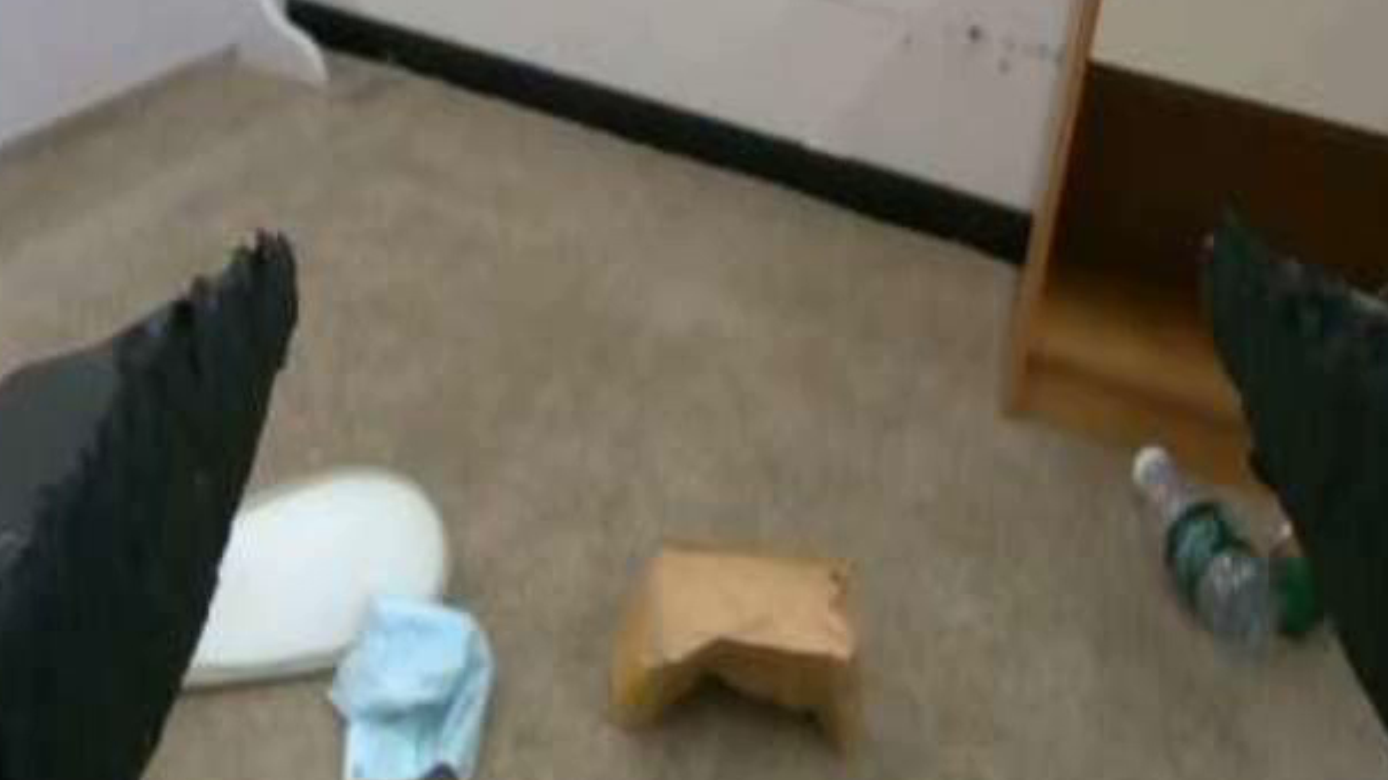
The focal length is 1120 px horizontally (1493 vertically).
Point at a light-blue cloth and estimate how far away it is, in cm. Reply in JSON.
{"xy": [416, 684], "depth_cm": 69.1}
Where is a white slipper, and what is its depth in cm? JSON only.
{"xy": [320, 567], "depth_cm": 75.1}
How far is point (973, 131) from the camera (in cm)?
132.8
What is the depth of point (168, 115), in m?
1.363
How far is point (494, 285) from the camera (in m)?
1.152
